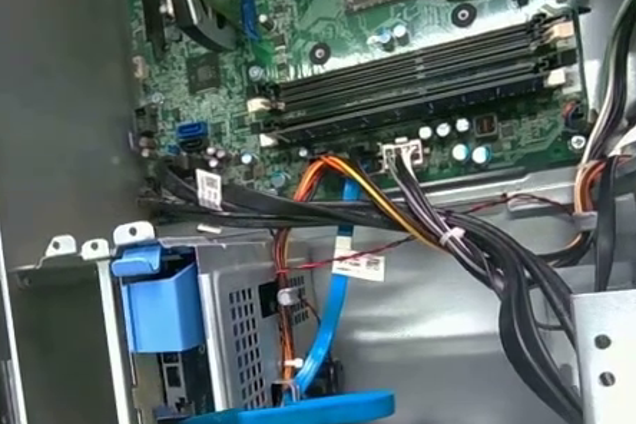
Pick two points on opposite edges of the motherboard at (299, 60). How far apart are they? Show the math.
Actual size ≈ 24.3 cm
Edges: (133, 60), (576, 60)
Size in the image = 576 − 133 = 443 px
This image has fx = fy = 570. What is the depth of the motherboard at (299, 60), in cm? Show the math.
Depth = focal length × actual size ÷ size in the image = 570 × 24.3 ÷ 443 = 31.3 cm
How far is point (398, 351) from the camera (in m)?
0.328
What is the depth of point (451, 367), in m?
0.317
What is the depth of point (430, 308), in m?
0.320
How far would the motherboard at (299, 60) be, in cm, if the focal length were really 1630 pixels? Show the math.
Depth = focal length × actual size ÷ size in the image = 1630 × 24.3 ÷ 443 = 89.4 cm
